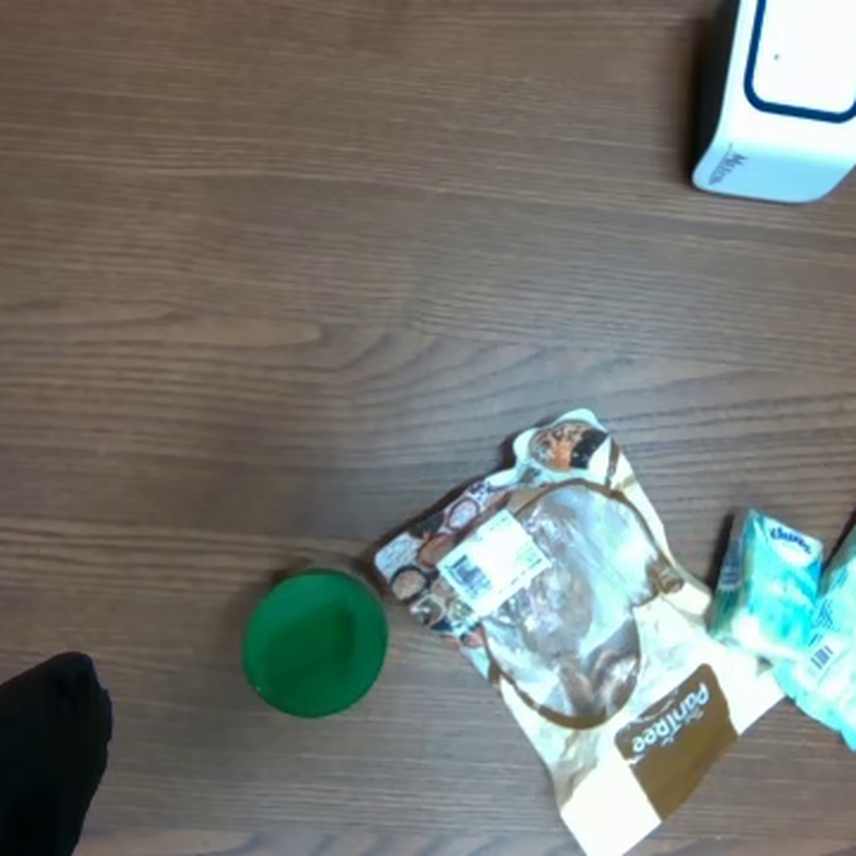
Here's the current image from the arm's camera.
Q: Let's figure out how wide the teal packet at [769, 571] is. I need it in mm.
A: 52 millimetres
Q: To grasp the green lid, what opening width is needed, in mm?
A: 68 millimetres
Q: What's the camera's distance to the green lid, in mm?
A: 357 millimetres
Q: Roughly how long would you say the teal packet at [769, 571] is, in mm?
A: 73 millimetres
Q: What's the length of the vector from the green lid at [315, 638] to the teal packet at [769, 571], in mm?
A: 248 millimetres
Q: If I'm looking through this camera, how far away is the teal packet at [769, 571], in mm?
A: 432 millimetres
